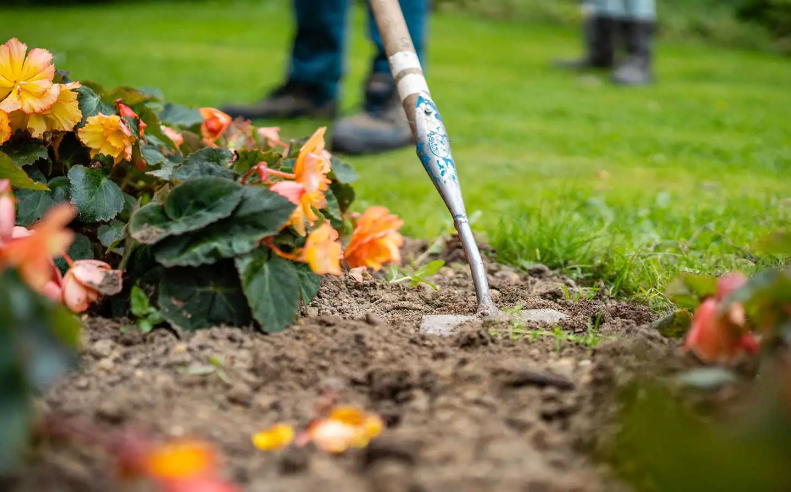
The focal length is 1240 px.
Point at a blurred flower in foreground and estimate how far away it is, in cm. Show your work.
Location: (720, 326)
Opposite edges: (711, 363), (734, 274)
Span in pixels = √((734 - 711)² + (363 - 274)²) = 92 px
Physical span ≈ 7.5 cm
Depth = focal length × physical span / span in pixels = 1240 × 7.5 / 92 = 101.1 cm
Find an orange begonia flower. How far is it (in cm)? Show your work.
Location: (180, 461)
Opposite edges: (143, 464), (216, 459)
Span in pixels = √((216 - 143)² + (464 - 459)²) = 73 px
Physical span ≈ 5.0 cm
Depth = focal length × physical span / span in pixels = 1240 × 5.0 / 73 = 84.9 cm
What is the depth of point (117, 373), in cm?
109.8
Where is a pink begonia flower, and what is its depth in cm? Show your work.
Location: (89, 283)
Opposite edges: (63, 296), (118, 269)
Span in pixels = √((118 - 63)² + (296 - 269)²) = 61 px
Physical span ≈ 5.7 cm
Depth = focal length × physical span / span in pixels = 1240 × 5.7 / 61 = 115.9 cm
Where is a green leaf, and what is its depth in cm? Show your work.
Location: (228, 231)
Opposite edges: (159, 262), (290, 202)
Span in pixels = √((290 - 159)² + (262 - 202)²) = 144 px
Physical span ≈ 13.9 cm
Depth = focal length × physical span / span in pixels = 1240 × 13.9 / 144 = 119.7 cm
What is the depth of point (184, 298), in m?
1.190
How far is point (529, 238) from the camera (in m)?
1.619
